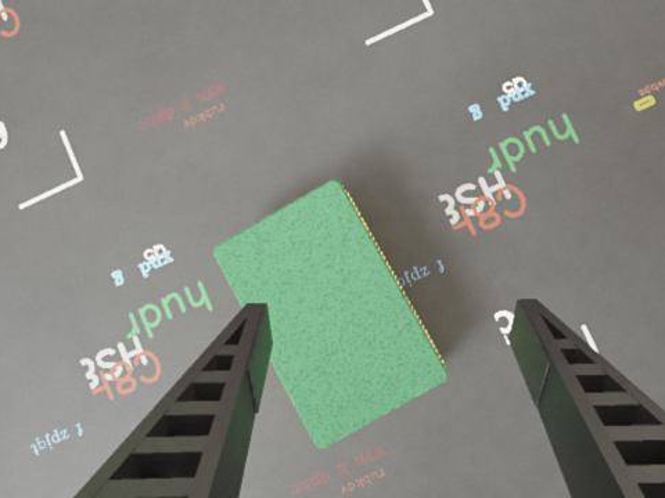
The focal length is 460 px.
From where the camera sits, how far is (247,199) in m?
0.23

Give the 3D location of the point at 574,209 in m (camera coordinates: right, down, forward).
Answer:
(0.115, -0.019, 0.209)

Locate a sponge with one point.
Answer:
(331, 313)

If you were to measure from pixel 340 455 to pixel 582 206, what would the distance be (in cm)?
16.6

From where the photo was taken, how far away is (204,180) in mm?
238

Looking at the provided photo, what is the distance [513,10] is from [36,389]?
0.995 ft

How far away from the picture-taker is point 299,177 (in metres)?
0.23

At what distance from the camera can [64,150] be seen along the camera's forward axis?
0.822ft

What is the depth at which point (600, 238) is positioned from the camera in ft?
0.68

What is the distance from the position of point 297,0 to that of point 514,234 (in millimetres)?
160

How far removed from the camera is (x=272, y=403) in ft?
0.74

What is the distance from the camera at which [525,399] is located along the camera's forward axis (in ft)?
0.68

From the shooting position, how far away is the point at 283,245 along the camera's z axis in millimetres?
197

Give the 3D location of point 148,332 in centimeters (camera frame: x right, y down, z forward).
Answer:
(-9.0, 4.2, 23.8)

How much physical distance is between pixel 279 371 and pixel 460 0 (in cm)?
19.6

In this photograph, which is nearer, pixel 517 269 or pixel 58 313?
pixel 517 269
